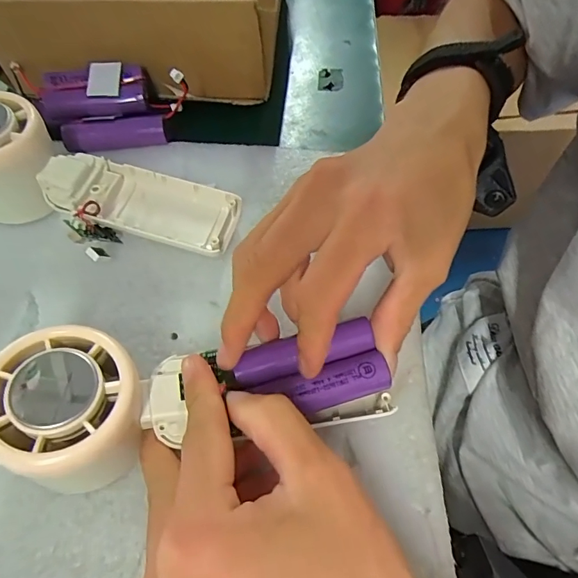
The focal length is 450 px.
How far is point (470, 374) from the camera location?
334mm

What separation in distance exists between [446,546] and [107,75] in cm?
33.3

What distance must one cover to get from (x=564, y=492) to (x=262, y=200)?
0.259 metres

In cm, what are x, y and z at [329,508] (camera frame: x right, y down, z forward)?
(1.3, 6.9, 14.0)

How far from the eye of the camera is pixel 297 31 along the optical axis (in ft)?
1.291

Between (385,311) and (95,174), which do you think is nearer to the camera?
(385,311)

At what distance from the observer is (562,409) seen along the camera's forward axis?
22.8 centimetres

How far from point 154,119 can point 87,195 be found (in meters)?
0.073

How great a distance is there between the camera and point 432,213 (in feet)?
0.592

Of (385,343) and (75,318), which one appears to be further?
(75,318)

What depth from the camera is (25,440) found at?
0.508 ft

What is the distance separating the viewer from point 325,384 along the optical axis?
19.0 cm

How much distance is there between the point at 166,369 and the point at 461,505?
0.771 feet

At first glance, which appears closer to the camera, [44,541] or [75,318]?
[44,541]

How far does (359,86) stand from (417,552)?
32.4 centimetres

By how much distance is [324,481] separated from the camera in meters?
0.146

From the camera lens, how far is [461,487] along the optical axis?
31.4 centimetres

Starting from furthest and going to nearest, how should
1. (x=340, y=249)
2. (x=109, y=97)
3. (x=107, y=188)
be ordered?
(x=109, y=97) → (x=107, y=188) → (x=340, y=249)

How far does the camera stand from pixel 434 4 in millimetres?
1439

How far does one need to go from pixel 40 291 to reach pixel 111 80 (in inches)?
5.99

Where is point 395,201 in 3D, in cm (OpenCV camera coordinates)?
(3.9, -3.2, 16.3)

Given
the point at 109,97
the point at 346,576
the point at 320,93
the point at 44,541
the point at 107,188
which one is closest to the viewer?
the point at 346,576

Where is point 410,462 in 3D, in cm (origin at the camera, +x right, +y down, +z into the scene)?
(5.5, 7.8, 20.1)
